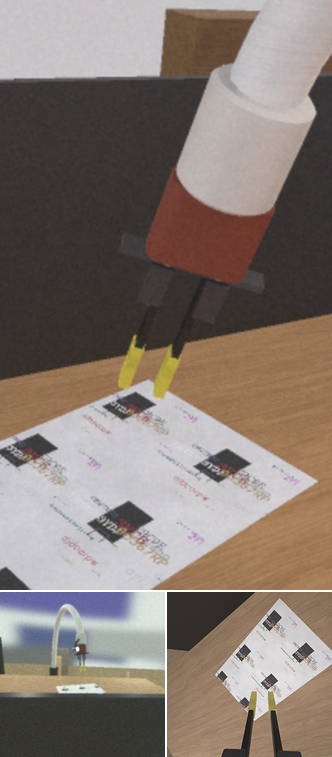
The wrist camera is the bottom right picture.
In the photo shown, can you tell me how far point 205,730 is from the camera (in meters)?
0.381

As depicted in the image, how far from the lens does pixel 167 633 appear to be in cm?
63.2

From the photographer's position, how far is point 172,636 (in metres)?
0.669

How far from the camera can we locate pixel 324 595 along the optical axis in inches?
6.75

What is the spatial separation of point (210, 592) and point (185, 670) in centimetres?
45.1

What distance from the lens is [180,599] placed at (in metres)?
0.475

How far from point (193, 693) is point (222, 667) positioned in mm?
179

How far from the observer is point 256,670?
259 millimetres

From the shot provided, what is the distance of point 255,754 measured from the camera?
306 mm

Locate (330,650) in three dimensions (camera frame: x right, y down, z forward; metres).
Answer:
(0.196, -0.058, 0.180)

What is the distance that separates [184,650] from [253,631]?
0.864 metres

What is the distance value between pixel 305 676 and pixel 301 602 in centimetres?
18.3

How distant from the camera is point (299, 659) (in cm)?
20.9

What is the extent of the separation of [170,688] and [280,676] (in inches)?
18.52

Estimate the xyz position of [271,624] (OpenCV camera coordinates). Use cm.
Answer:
(6.2, -13.5, 22.3)

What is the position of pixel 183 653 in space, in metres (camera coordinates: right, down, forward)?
(-1.067, -0.347, 1.574)

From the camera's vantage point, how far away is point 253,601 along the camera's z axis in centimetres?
23.3

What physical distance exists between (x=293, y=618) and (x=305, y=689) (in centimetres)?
18.6
